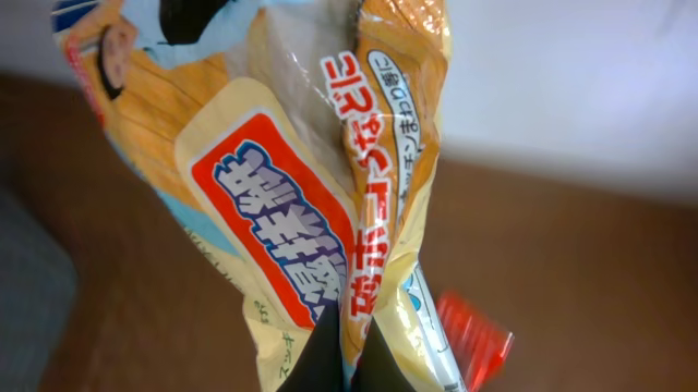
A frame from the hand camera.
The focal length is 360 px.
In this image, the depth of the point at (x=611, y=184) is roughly 0.727 m.
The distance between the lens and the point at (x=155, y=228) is 0.482 m.
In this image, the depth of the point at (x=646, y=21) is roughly 0.429 m.
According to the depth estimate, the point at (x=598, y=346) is 0.562 m from the camera.
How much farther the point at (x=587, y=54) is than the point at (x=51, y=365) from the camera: 0.080 m.
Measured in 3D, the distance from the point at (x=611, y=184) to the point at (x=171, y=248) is 0.827 m.
